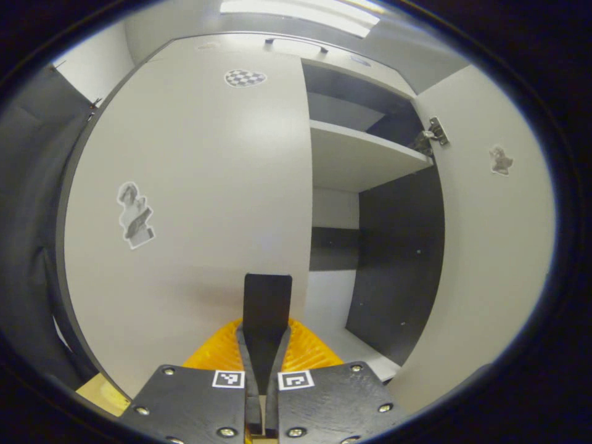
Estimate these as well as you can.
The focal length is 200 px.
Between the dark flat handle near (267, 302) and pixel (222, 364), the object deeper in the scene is the dark flat handle near (267, 302).
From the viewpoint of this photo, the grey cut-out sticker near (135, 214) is 5.1 inches away.
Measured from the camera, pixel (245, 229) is 6.2 inches away.
